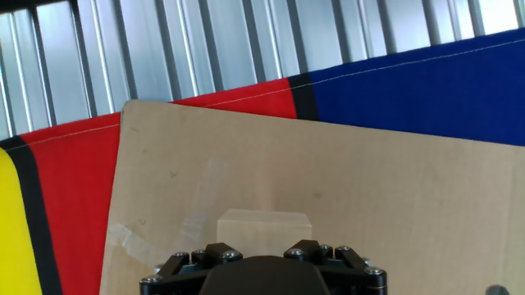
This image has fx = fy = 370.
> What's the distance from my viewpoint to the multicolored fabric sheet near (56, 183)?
Approximately 34.2 cm.
